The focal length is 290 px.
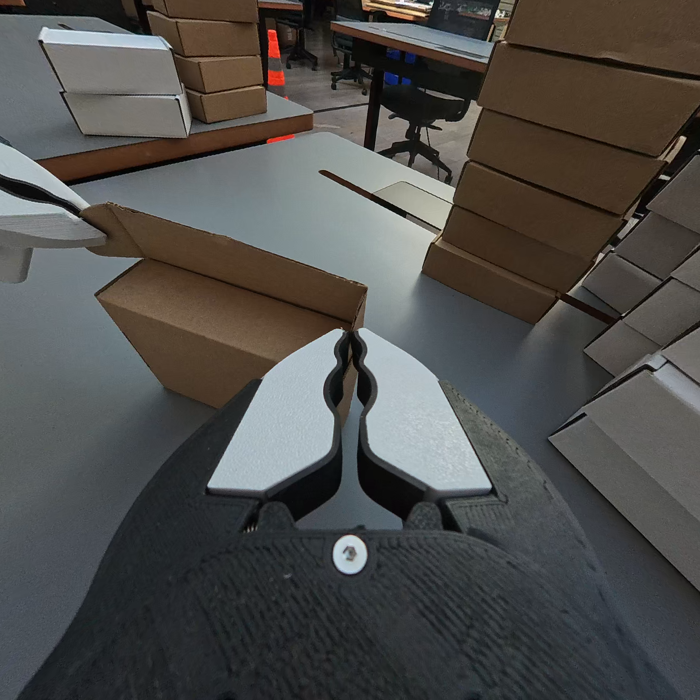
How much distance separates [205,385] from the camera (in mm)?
210

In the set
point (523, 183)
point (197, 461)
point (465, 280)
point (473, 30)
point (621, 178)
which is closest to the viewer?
point (197, 461)

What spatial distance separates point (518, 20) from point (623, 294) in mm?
311

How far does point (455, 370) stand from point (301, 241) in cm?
26.5

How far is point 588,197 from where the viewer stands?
0.833 feet

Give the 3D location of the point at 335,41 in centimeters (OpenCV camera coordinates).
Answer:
(-17.7, -378.0, 360.2)

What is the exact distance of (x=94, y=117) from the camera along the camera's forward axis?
1.481 ft

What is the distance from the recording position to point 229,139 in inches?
22.39

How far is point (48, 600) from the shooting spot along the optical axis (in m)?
0.16

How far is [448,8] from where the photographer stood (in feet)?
6.24

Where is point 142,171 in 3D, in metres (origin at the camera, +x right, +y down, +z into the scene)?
(-0.334, -0.287, 0.472)

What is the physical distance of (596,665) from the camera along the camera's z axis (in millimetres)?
39

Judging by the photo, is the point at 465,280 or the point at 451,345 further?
the point at 465,280

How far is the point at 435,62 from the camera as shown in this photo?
1557mm

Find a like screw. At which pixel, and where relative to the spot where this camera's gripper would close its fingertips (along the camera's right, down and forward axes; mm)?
(349, 558), offset (0, 45, -92)

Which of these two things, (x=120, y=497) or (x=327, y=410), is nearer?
(x=327, y=410)

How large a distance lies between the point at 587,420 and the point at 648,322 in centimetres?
13.0
